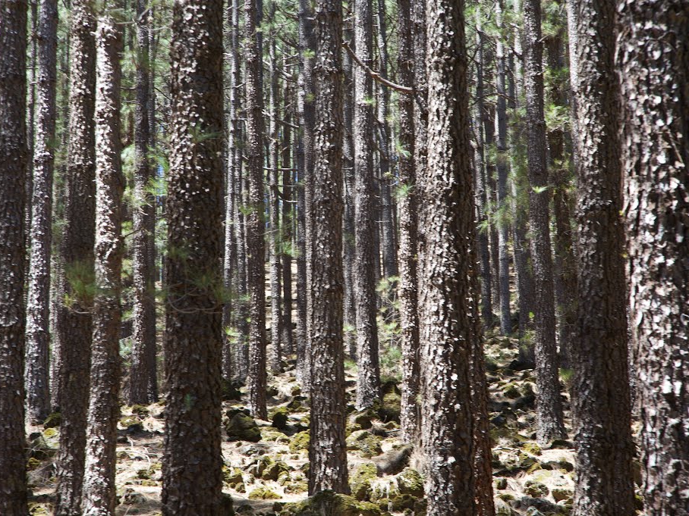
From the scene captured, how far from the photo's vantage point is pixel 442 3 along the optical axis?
5.74m

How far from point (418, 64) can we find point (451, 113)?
3.27m

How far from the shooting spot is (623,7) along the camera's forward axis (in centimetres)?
396

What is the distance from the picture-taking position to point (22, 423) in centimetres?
657

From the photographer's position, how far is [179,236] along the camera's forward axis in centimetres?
481

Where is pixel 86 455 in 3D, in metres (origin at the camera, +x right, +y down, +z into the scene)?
(-2.71, 2.08, 6.51)

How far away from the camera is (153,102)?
1920 centimetres

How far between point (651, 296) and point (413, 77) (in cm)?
688

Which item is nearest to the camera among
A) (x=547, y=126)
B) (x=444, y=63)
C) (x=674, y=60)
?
(x=674, y=60)

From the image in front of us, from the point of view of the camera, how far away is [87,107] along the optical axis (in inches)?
281

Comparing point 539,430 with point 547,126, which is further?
point 547,126

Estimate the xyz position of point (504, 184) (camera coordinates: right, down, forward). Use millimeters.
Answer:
(4956, -2273, 19356)

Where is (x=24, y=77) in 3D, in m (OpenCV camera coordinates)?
(-3.54, -2.00, 6.86)

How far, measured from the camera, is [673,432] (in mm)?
3722

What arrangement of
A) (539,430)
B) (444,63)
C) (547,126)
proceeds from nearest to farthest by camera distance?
(444,63) < (539,430) < (547,126)

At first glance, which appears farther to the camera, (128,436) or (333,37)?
(128,436)

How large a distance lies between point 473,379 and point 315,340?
240cm

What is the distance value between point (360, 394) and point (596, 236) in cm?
761

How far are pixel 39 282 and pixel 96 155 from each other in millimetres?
4348

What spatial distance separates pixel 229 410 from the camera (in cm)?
1402

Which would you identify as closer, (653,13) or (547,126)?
(653,13)

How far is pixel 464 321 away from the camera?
5.60 metres

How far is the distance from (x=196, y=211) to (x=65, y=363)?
3492 millimetres
